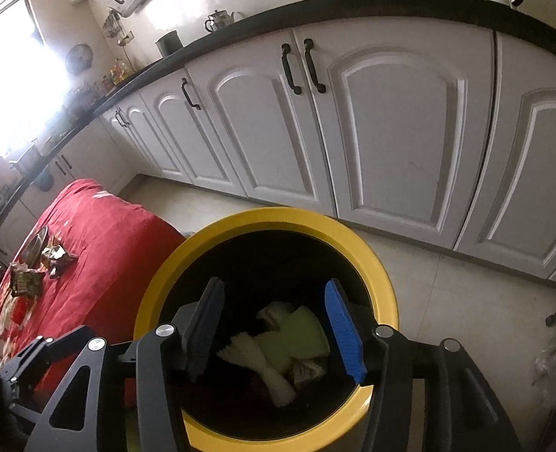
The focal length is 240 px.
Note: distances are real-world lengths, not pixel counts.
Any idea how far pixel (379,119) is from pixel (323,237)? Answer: 343 mm
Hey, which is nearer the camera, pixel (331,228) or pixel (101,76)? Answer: Pixel (331,228)
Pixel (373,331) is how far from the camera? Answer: 76 mm
